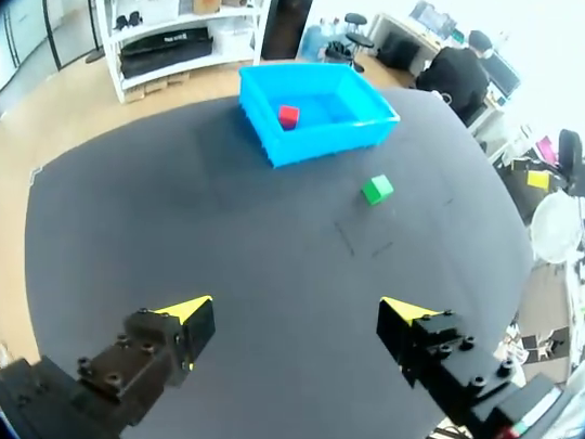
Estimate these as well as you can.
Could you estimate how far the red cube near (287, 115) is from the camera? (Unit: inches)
Maybe 12.5in.
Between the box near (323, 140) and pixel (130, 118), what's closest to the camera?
Closer: the box near (323, 140)
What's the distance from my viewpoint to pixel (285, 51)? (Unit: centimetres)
Roughly 162.9cm from the viewpoint.
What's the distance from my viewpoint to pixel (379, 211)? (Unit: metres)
Pixel (379, 211) sits about 0.323m away.
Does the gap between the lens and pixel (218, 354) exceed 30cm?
no
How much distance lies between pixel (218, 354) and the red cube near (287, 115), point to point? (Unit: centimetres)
Around 32.9cm.
